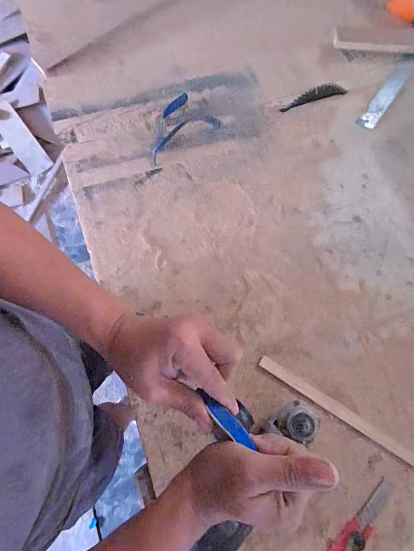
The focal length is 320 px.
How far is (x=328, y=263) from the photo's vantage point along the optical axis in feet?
1.99

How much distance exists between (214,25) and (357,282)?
2.524 ft

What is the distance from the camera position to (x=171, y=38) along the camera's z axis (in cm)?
82.6

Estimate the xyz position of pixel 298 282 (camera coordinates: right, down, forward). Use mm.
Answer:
(169, 12, 593)

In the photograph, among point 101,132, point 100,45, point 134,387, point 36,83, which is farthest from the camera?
point 36,83

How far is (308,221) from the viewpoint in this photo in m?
0.63

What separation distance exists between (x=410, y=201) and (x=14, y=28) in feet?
7.16

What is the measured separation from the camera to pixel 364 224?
0.62m

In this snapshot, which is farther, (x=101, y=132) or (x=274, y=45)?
(x=274, y=45)

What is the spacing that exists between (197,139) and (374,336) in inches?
20.61

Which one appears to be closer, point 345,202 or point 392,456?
point 392,456

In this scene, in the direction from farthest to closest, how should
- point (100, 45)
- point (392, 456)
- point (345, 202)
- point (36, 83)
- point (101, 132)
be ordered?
point (36, 83) → point (100, 45) → point (101, 132) → point (345, 202) → point (392, 456)

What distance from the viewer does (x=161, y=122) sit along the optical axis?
0.70 m

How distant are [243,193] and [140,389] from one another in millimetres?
466

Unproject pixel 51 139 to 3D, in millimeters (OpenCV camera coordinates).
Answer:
(-801, -706, 1652)

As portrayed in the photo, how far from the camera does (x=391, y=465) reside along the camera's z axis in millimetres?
492

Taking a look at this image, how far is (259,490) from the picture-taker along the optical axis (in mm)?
248

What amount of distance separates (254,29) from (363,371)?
88.6 centimetres

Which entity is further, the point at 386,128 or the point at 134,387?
the point at 386,128

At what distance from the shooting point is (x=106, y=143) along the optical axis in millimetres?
698

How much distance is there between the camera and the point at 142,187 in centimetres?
65.7

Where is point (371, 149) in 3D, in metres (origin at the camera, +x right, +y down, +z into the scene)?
(0.346, -0.267, 0.674)

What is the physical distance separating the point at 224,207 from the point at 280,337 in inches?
10.82
